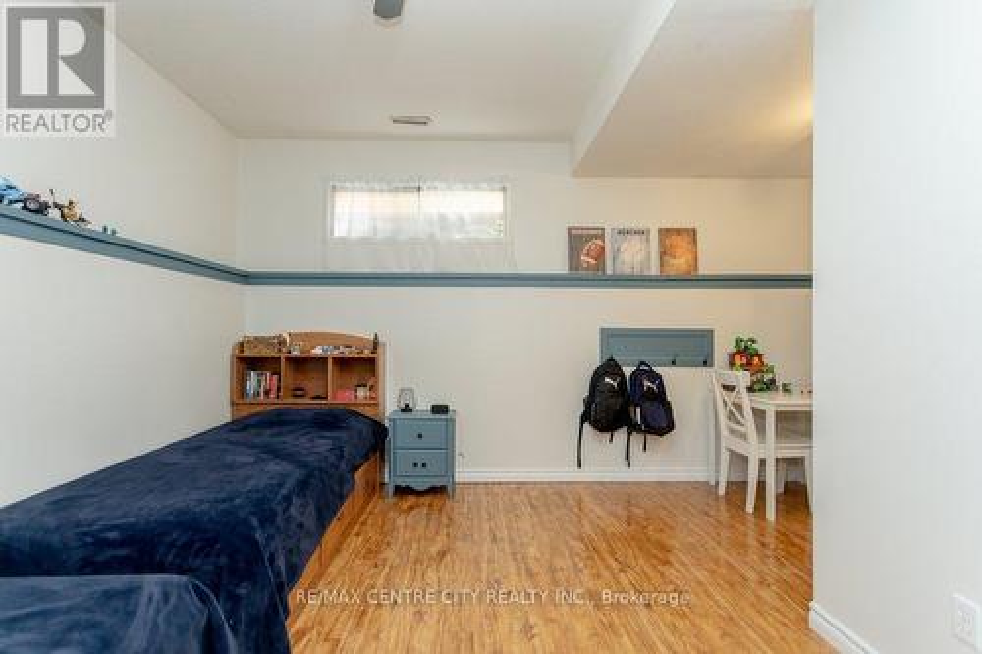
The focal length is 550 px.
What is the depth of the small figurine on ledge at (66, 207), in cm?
243.9
